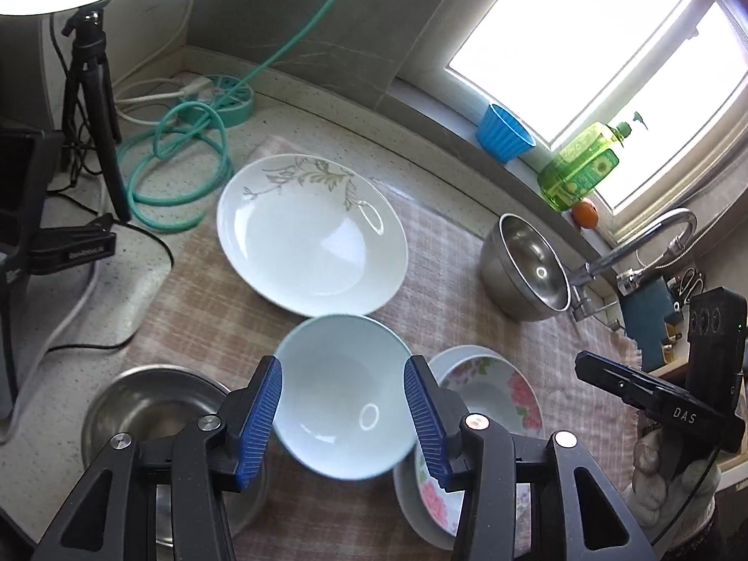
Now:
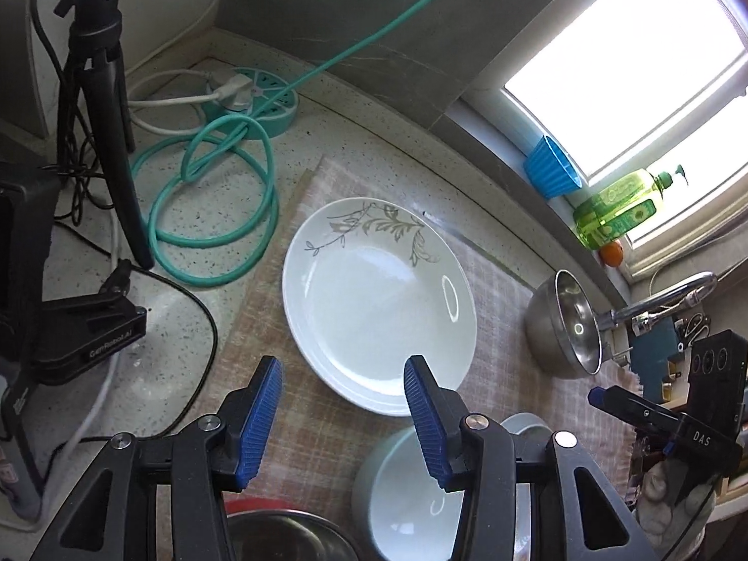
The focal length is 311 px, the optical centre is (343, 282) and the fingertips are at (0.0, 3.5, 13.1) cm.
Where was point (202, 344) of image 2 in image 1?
[162, 274]
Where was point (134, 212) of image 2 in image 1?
[115, 173]
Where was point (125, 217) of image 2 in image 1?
[109, 176]
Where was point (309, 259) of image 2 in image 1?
[246, 200]
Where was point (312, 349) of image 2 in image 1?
[246, 269]
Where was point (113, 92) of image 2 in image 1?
[101, 85]
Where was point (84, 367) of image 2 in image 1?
[64, 264]
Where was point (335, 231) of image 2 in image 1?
[272, 182]
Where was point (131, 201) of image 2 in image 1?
[113, 164]
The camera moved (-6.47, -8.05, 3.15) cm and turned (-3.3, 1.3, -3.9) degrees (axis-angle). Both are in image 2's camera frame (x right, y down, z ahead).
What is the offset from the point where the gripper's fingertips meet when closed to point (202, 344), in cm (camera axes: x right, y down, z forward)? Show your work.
Same point in image 1: (162, 274)
Lens distortion: too large to triangulate
Depth by eye ~ 21.8 cm
Right of the camera ~ -10.8 cm
Down from the camera ~ 4.8 cm
Offset = (right, down, depth) - fingertips = (-10.8, 4.8, 21.8) - (0.0, 3.5, 13.1) = (-10.8, 1.3, 8.7) cm
Between the fingers? no
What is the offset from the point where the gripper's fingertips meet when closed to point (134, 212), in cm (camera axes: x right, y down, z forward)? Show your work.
Same point in image 1: (115, 173)
Lens distortion: too large to triangulate
Depth by eye ~ 17.8 cm
Right of the camera ~ -14.6 cm
Down from the camera ~ -4.9 cm
Offset = (right, down, depth) - fingertips = (-14.6, -4.9, 17.8) - (0.0, 3.5, 13.1) = (-14.6, -8.4, 4.7) cm
Between the fingers? no
